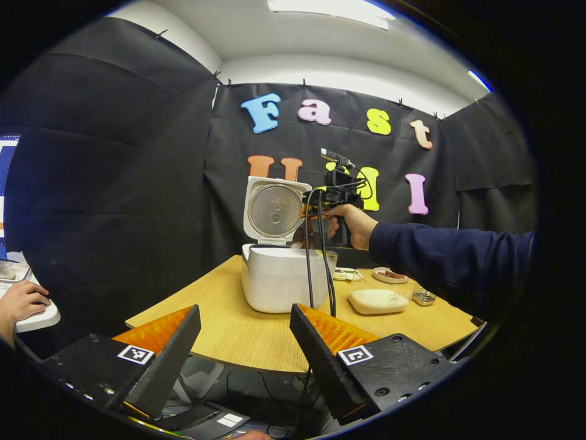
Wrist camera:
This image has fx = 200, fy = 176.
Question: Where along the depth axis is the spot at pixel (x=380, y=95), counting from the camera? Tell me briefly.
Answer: 104.9cm, roughly.

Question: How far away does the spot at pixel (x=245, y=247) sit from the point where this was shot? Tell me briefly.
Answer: The depth is 56.4cm.

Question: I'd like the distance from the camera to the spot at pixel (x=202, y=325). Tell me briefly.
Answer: It's 31.4cm away.

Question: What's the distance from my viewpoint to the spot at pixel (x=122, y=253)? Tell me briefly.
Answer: I'd estimate 55.0cm.

